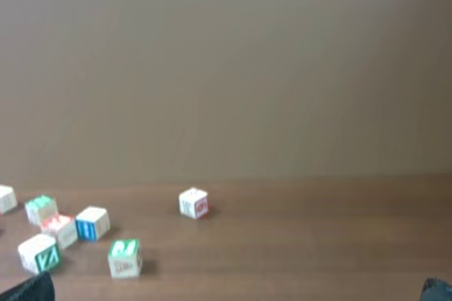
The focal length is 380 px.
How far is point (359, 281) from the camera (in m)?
0.400
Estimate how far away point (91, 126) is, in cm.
61.0
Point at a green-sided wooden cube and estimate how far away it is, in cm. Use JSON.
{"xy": [125, 256], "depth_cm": 41.1}
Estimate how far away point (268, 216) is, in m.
0.534
